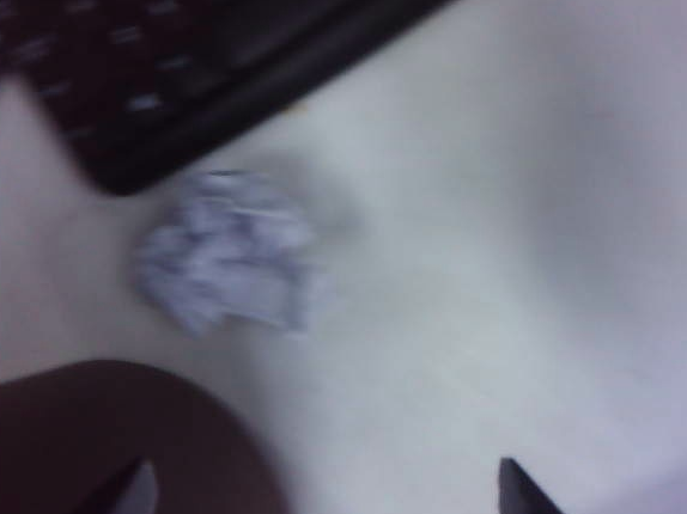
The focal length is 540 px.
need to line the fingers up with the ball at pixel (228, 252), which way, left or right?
The answer is left.
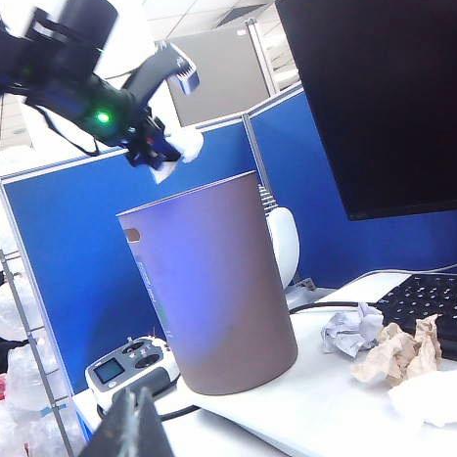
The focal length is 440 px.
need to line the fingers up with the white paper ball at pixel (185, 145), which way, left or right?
The answer is right.
